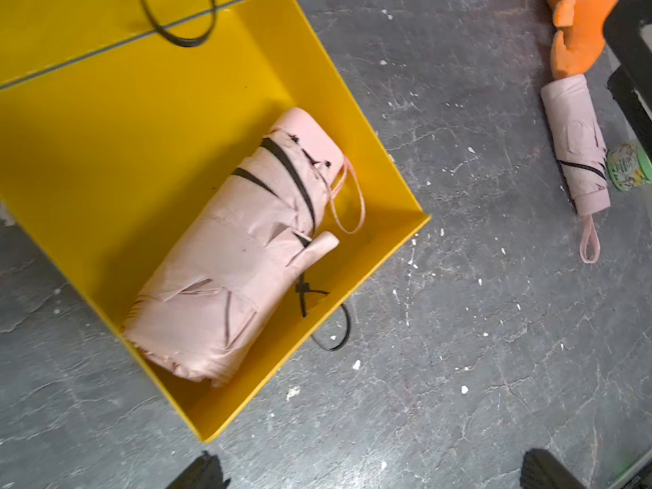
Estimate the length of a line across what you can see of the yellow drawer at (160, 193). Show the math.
True size ≈ 19.4 cm
Edge pixels: (67, 277), (322, 49)
Size in pixels = √((322 − 67)² + (277 − 49)²) = 342 px
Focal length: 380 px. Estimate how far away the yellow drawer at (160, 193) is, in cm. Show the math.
Distance from the camera = focal length × true size ÷ size in pixels = 380 × 19.4 ÷ 342 = 21.6 cm
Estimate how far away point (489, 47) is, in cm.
45.2
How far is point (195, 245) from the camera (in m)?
0.200
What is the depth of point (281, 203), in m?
0.226
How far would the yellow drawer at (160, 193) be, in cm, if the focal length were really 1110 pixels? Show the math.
Distance from the camera = focal length × true size ÷ size in pixels = 1110 × 19.4 ÷ 342 = 63.0 cm
